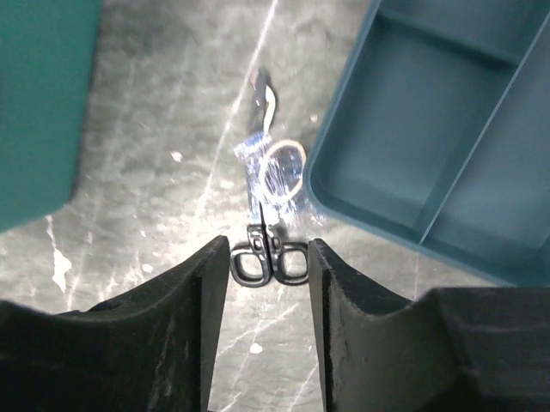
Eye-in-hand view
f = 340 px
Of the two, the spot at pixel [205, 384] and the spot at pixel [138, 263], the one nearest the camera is the spot at pixel [205, 384].
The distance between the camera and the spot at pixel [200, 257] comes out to 11.9 centimeters.
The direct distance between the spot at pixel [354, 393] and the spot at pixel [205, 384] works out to 6.3 centimeters.
